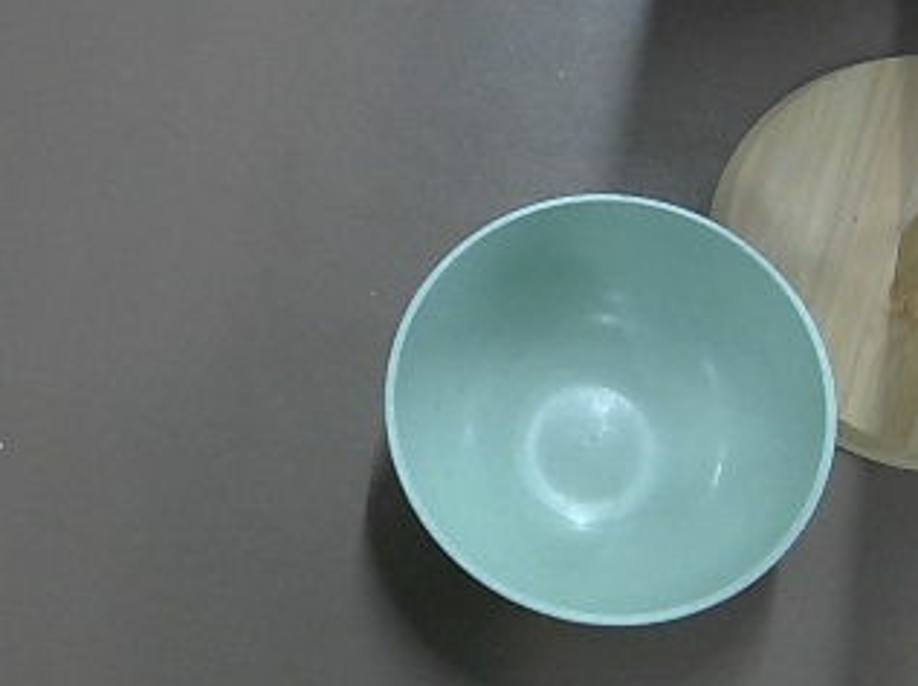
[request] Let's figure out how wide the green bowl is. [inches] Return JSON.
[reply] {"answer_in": 5.3}
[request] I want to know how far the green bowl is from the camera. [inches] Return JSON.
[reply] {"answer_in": 17.7}
